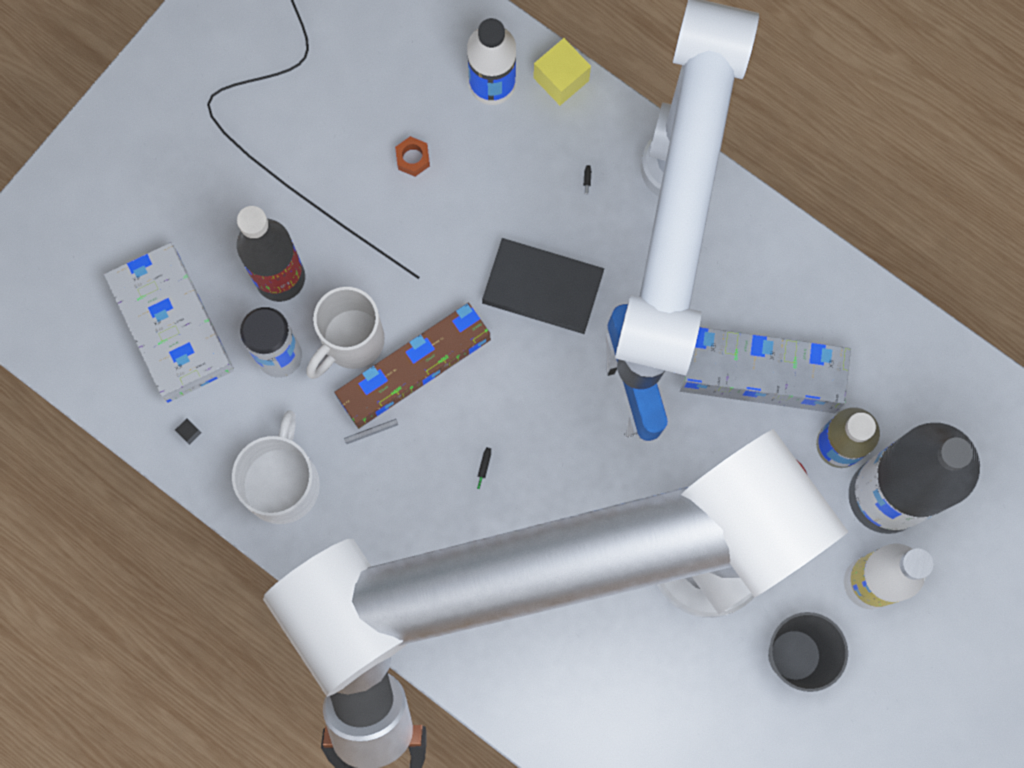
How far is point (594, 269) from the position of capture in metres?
1.994

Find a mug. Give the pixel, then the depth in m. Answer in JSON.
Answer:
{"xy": [346, 328], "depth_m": 1.996}

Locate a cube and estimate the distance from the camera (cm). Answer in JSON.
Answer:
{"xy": [188, 431], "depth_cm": 195.5}

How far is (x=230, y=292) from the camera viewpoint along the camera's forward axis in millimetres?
2008

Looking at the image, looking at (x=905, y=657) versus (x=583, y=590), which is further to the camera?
(x=905, y=657)

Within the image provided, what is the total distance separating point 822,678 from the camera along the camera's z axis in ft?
6.132

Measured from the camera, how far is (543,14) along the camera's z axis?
9.306 feet

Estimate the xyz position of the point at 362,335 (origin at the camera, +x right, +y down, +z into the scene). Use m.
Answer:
(-0.174, -0.056, 1.995)

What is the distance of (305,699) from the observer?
261.5 cm

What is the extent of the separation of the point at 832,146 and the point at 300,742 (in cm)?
127.1

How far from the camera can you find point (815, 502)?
1.427m

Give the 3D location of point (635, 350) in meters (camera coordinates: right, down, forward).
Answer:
(0.114, -0.031, 1.577)

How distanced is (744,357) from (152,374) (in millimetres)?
671

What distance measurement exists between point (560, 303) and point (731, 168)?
0.880 ft

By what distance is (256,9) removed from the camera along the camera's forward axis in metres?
2.078

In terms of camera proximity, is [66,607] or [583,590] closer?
[583,590]

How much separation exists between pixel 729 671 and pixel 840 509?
0.225m

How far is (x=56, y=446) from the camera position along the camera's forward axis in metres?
2.690

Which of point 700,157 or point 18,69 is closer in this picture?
point 700,157
